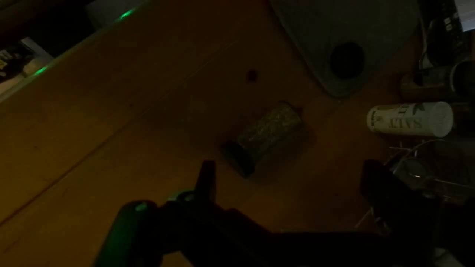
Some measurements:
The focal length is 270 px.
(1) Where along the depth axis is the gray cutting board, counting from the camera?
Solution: 14.3 inches.
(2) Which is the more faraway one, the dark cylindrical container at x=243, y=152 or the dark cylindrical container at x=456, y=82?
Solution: The dark cylindrical container at x=456, y=82.
